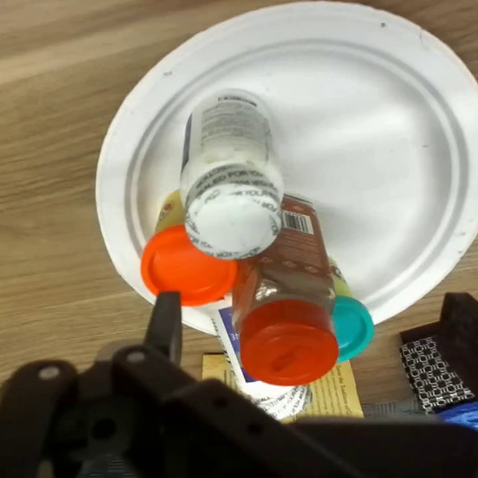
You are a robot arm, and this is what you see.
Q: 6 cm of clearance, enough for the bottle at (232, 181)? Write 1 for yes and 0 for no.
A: 1
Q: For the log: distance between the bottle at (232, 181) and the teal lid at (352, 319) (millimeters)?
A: ~131 mm.
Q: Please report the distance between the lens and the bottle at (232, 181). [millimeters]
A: ~190 mm.
